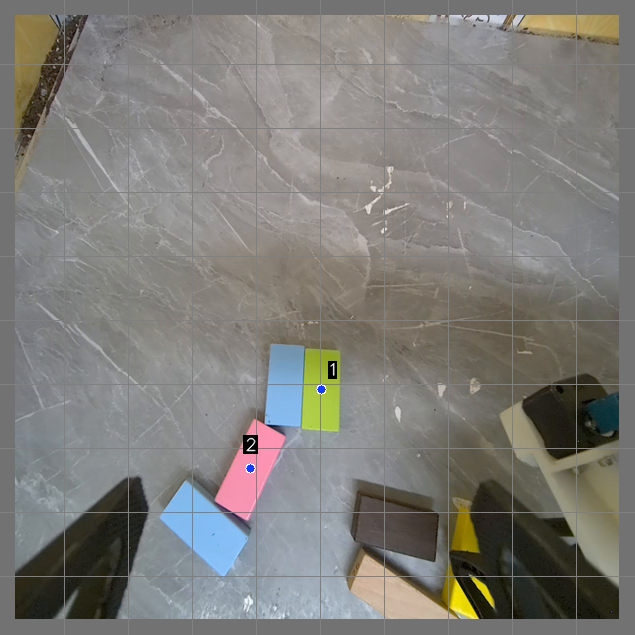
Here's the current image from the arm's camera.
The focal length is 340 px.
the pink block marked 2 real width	3 centimeters
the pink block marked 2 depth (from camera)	25 centimeters
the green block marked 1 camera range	27 centimeters
